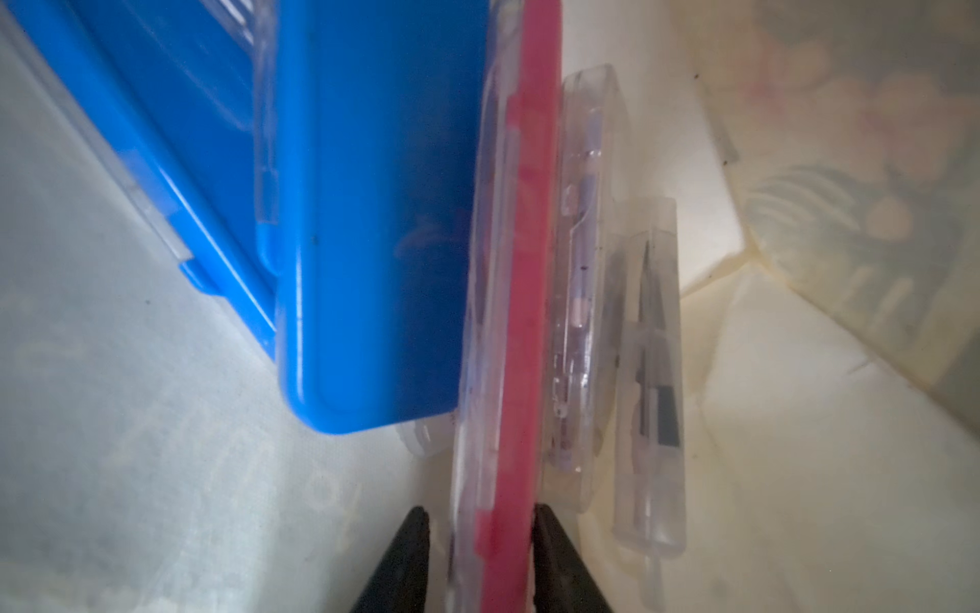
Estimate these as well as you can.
Only counting the approach direction, the blue case at (370, 213) is forward of the fingertip plane by 0.014 metres.
To point right at the blue case at (370, 213), I need to shift 0.024 metres left and 0.074 metres up.
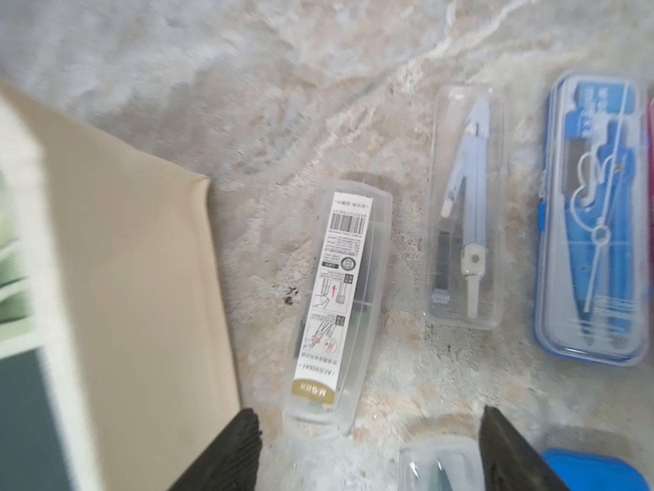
Only counting the approach direction, the canvas bag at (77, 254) is forward of the fingertip plane by 0.045 metres.
To point right at the solid blue case at (594, 477), I need to shift 0.111 metres right and 0.083 metres down.
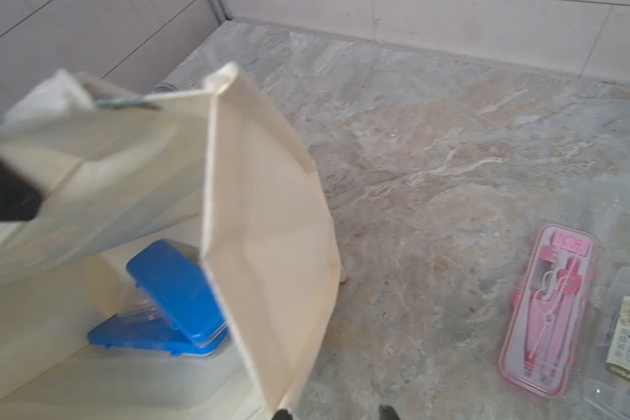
Only counting the approach direction, the blue case at (178, 292) is forward of the fingertip plane by 0.191 metres.
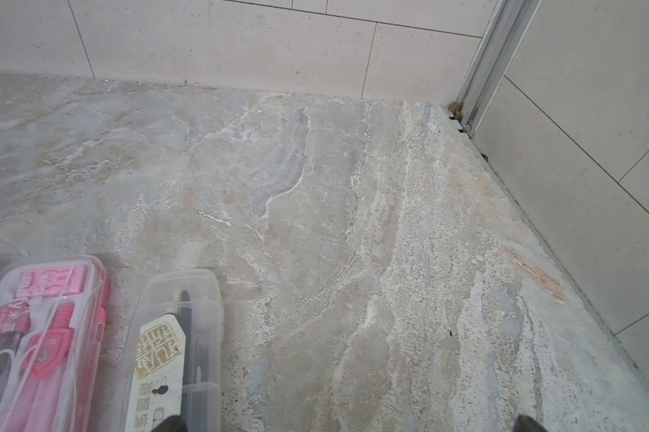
Only counting the approach direction, the pink case at (16, 379) is forward of the fingertip plane by 0.044 metres.
